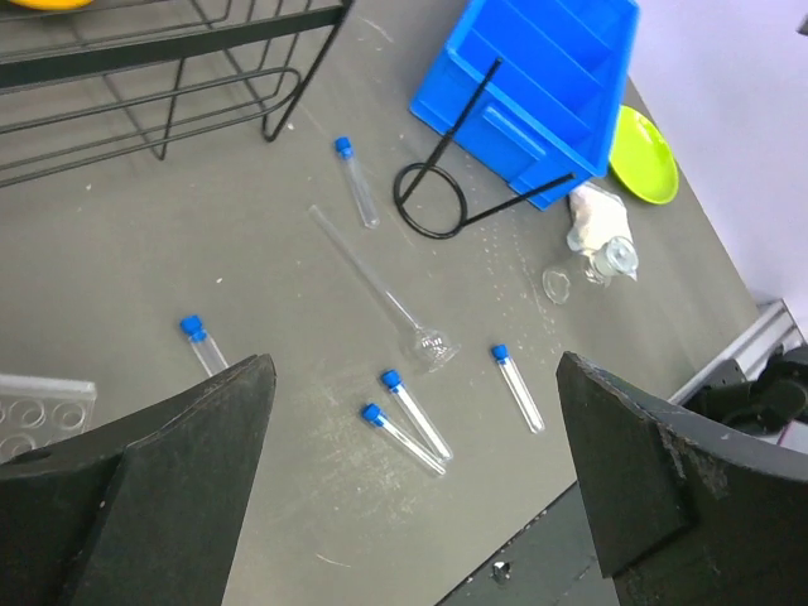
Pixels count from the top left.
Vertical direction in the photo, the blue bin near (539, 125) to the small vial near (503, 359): down.
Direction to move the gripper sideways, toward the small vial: right.
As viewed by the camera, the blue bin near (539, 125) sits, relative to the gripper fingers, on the right.
